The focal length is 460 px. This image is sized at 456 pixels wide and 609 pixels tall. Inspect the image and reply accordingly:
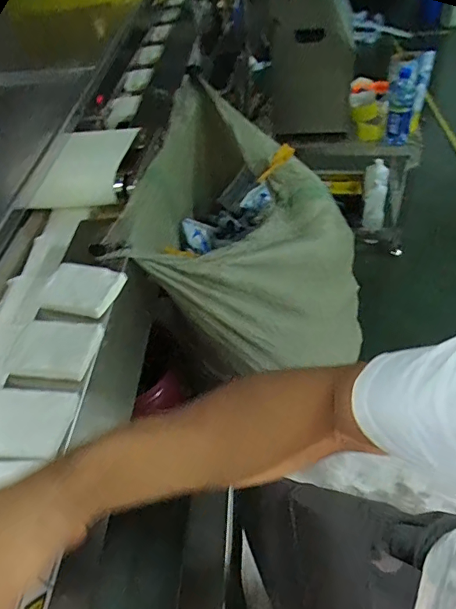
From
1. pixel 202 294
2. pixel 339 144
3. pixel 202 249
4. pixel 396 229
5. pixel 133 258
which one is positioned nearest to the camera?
pixel 133 258

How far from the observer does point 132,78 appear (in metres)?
1.110

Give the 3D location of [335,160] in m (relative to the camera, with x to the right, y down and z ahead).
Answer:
(0.361, -0.481, 1.545)

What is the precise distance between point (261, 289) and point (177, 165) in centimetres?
36.0

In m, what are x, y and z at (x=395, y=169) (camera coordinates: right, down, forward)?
(0.573, -0.460, 1.578)

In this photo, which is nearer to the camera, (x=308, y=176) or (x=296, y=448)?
(x=296, y=448)

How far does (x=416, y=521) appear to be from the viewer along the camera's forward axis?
59.8cm

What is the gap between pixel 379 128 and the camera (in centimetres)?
132.1

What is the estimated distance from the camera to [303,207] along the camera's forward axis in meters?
1.027

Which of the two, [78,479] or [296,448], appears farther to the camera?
[296,448]

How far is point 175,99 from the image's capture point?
100.9 centimetres

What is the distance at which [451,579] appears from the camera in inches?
19.76

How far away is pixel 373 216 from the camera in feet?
5.397

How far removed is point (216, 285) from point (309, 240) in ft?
0.812

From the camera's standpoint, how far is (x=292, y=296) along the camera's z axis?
0.908 metres

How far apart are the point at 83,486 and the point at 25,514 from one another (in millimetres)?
38

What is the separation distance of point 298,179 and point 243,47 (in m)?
0.898

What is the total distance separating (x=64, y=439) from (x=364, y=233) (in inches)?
58.57

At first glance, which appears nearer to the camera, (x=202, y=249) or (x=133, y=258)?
(x=133, y=258)

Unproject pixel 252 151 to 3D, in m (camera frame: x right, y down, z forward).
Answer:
(0.055, -0.341, 1.028)

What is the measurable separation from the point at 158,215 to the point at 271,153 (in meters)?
0.330

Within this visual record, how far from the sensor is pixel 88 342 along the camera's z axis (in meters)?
0.515

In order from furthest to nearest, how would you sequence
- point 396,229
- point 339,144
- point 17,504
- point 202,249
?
point 396,229 > point 339,144 > point 202,249 > point 17,504
